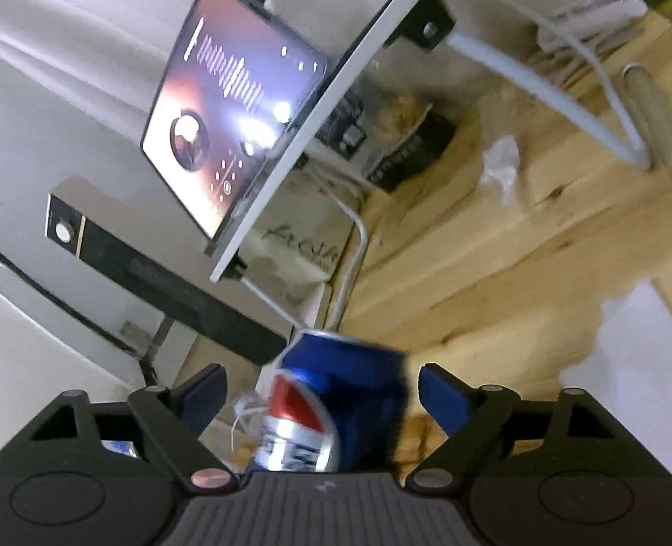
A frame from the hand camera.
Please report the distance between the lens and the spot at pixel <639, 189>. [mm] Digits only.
200
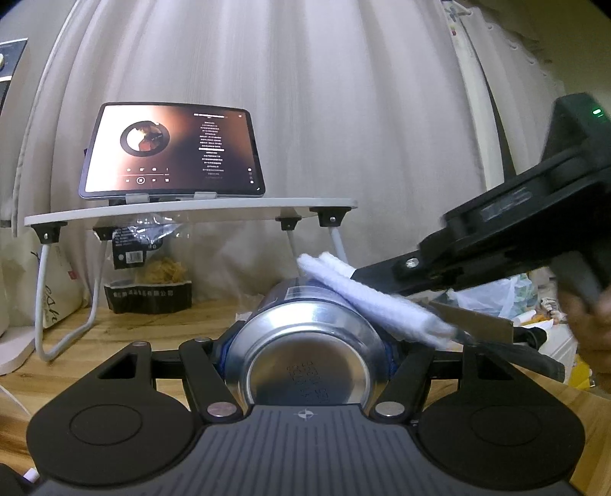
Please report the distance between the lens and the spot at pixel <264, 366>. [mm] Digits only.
95
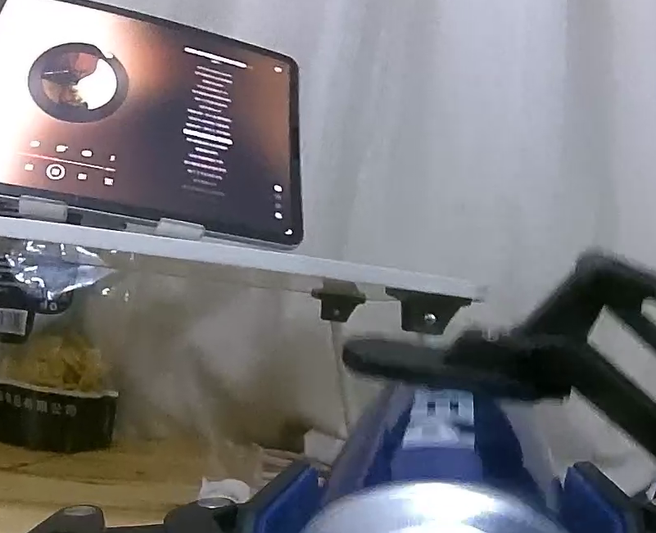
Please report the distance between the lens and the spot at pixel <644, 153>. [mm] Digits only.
837
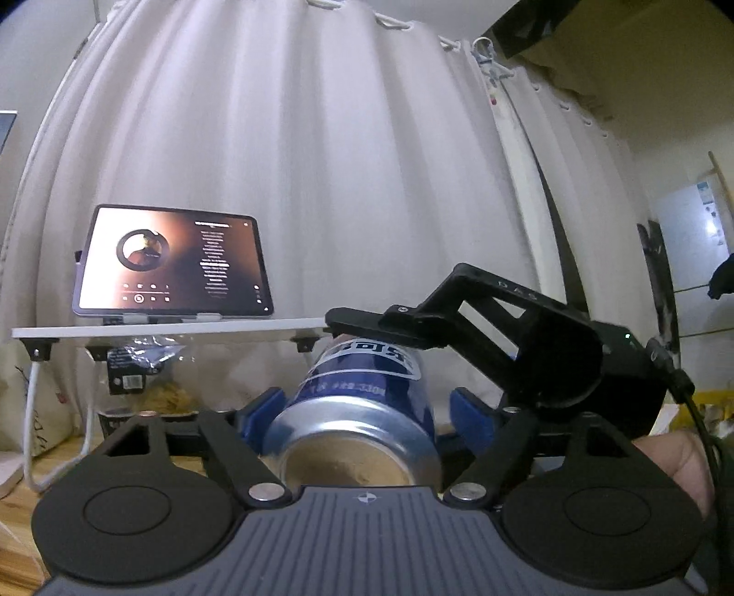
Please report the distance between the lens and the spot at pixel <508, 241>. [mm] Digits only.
980
